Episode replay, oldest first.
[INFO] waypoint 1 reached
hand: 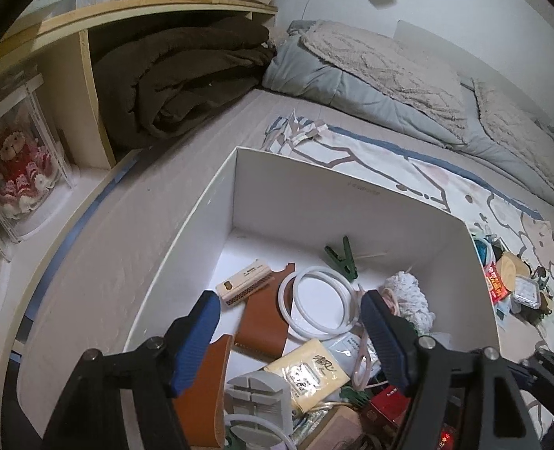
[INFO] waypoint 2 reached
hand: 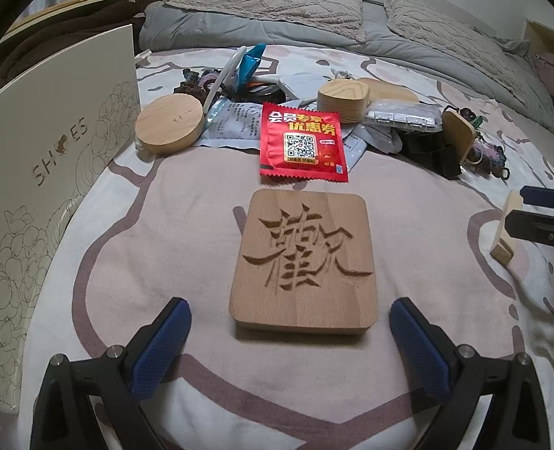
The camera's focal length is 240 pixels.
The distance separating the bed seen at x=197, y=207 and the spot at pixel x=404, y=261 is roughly 12.7 centimeters.
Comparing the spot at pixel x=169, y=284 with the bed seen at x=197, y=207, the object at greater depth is the bed seen at x=197, y=207.
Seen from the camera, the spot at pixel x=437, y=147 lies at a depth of 17.4 centimeters.
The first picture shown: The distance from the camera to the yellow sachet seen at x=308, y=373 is 17.1 centimeters.
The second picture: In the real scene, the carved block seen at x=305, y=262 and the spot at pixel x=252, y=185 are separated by 7.4 centimeters, point to point.
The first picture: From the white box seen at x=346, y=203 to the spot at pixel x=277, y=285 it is 10.9 centimeters.
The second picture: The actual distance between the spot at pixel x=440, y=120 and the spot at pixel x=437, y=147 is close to 2.6 centimeters.
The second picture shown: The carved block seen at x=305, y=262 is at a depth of 10.5 centimeters.
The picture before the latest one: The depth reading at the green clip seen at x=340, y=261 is 27.4 centimeters.
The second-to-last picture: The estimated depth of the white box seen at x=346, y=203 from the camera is 23.5 centimeters.
